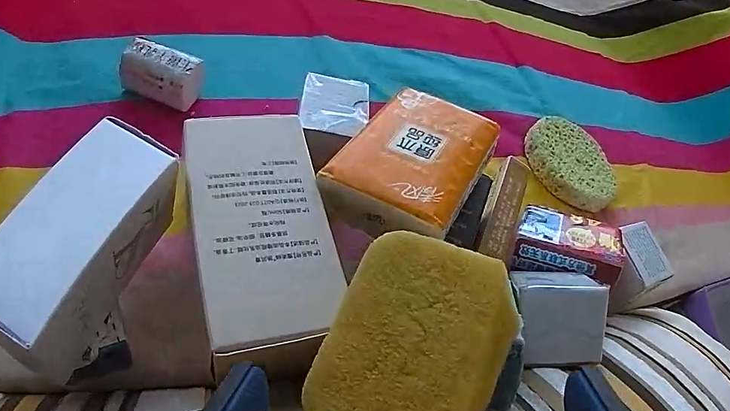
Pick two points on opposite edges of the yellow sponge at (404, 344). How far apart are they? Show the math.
Physical span ≈ 5.0 cm
Opposite edges: (336, 315), (497, 385)
Span in the image = √((497 − 336)² + (385 − 315)²) = 176 px
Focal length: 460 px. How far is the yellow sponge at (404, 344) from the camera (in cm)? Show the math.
Distance from the camera = focal length × physical span / span in the image = 460 × 5.0 / 176 = 13.1 cm
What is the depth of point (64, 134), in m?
0.183
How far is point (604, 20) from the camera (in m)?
0.523
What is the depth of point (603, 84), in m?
0.436
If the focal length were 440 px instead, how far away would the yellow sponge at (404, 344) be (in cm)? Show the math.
Distance from the camera = focal length × physical span / span in the image = 440 × 5.0 / 176 = 12.5 cm
